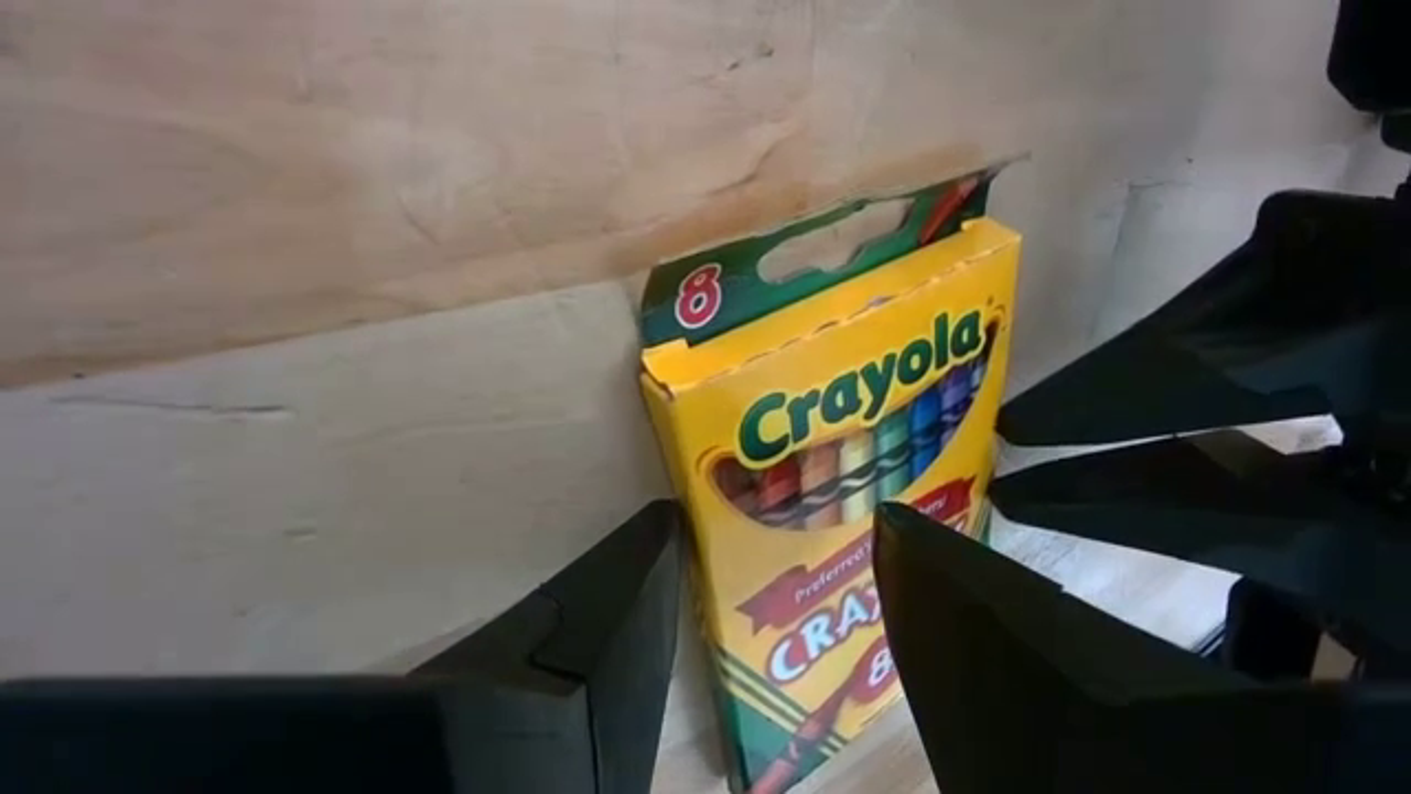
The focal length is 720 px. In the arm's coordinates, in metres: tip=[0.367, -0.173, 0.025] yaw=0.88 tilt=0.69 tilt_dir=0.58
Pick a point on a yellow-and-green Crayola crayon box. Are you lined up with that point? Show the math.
Yellow-and-green Crayola crayon box: at (825, 373)
Spot straight below the gripper: (770, 522)
Gap right in the picture ≈ 0.010 m
Gap up in the picture ≈ 0.022 m
Picture right, in the arm's axes = (cos(yaw), sin(yaw)) = (cos(0.88), sin(0.88)) = (0.637, 0.771)
Picture up, in the arm's axes = (-sin(yaw), cos(yaw)) = (-0.771, 0.637)
Move = gap right × picture right + gap up × picture up = 0.010 × (0.637, 0.771) + 0.022 × (-0.771, 0.637) = (-0.011, 0.022) m
Target = tip + move = (0.367, -0.173) + (-0.011, 0.022) = (0.356, -0.151) m
Distance to move = √((-0.011)² + 0.022²) = 0.025 m
Lined up (within 0.02 m)? 0.025 ≥ 0.02, so no
